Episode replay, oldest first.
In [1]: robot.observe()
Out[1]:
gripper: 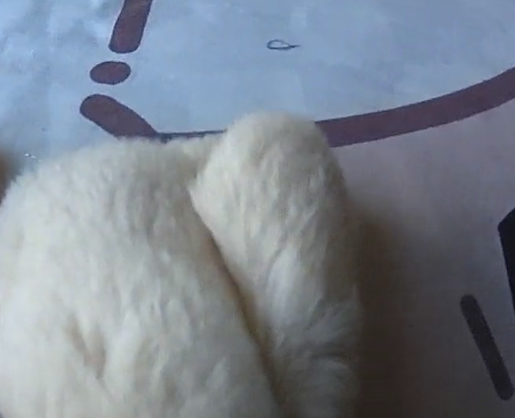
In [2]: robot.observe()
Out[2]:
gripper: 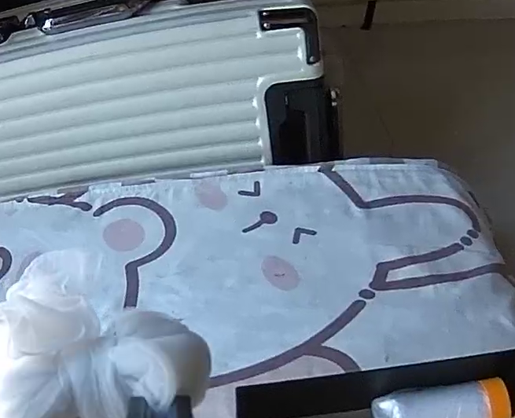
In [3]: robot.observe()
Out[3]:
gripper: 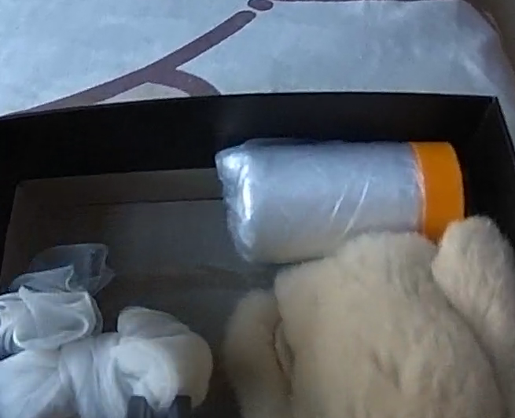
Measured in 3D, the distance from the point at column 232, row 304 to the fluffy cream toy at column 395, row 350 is 3.6 in.
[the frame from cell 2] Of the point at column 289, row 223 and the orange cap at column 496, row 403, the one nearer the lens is the orange cap at column 496, row 403.
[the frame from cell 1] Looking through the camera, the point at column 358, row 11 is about 8.9 in away.
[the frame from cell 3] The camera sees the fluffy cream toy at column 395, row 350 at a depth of 6.2 in.
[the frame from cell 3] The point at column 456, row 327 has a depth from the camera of 6.2 in.
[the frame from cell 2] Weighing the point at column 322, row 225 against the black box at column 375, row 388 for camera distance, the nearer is the black box at column 375, row 388.
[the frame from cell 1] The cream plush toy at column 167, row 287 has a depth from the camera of 3.7 in.
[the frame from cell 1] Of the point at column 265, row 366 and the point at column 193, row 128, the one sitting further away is the point at column 193, row 128.
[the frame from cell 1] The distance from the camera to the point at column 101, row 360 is 3.4 in.
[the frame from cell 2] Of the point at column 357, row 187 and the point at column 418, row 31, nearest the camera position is the point at column 357, row 187.
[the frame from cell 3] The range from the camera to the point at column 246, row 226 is 8.2 in.
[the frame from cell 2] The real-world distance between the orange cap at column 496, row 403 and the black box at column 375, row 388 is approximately 3.2 in.
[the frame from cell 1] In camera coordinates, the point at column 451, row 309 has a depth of 7.1 in.
